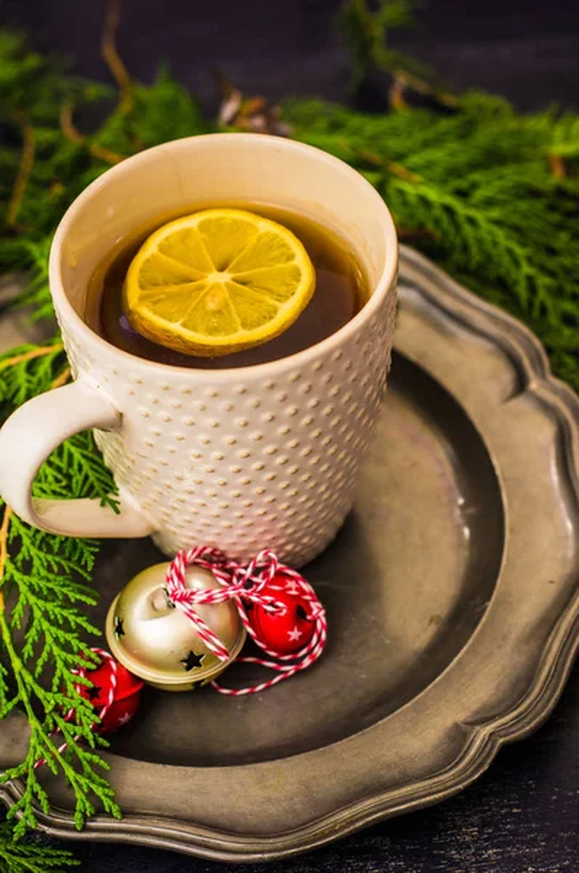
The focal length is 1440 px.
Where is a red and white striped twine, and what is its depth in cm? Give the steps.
Pixel: (249, 592)
Edges: (176, 556), (316, 659)
Size in the image = sqrt((316 - 176)^2 + (659 - 556)^2) = 174 px
True size: about 4.8 cm
Depth = focal length * true size / size in the image = 1440 * 4.8 / 174 = 39.7 cm
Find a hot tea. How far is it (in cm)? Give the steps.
Pixel: (290, 342)
Edges: (86, 319), (365, 281)
Size in the image = sqrt((365 - 86)^2 + (319 - 281)^2) = 282 px
True size: about 7.8 cm
Depth = focal length * true size / size in the image = 1440 * 7.8 / 282 = 39.8 cm
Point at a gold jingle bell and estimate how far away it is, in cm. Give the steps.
Pixel: (170, 632)
Edges: (109, 611), (239, 652)
Size in the image = sqrt((239 - 109)^2 + (652 - 611)^2) = 136 px
True size: about 3.7 cm
Depth = focal length * true size / size in the image = 1440 * 3.7 / 136 = 39.2 cm
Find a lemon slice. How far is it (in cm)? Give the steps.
Pixel: (217, 282)
Edges: (124, 299), (312, 266)
Size in the image = sqrt((312 - 124)^2 + (299 - 266)^2) = 191 px
True size: about 5.2 cm
Depth = focal length * true size / size in the image = 1440 * 5.2 / 191 = 39.2 cm
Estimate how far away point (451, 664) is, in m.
0.391
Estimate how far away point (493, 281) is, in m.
0.500
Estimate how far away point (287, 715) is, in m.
0.396
